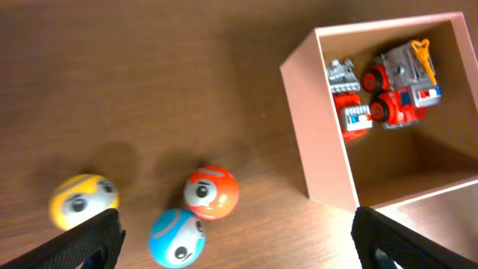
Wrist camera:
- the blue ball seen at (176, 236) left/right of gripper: left
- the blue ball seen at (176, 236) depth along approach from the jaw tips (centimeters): 10
